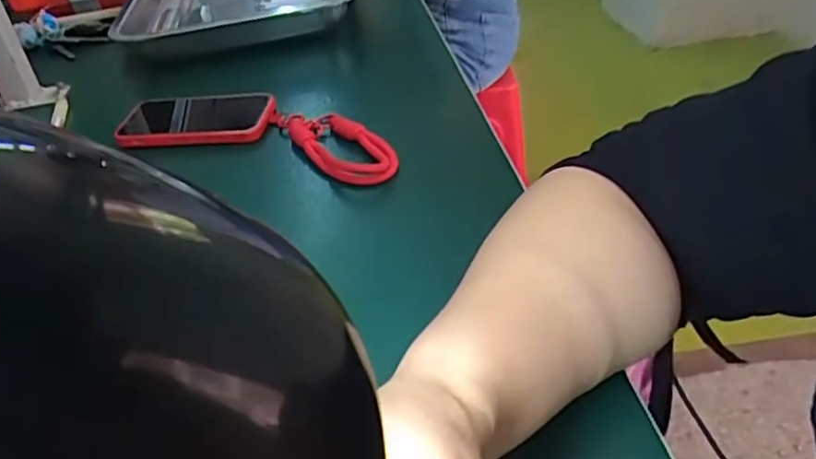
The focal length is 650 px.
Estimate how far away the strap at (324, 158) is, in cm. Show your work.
Edge pixels: (277, 113), (383, 183)
Actual size ≈ 9.8 cm
Size in the image = √((383 − 277)² + (183 − 113)²) = 127 px
Depth = focal length × actual size / size in the image = 650 × 9.8 / 127 = 50.2 cm
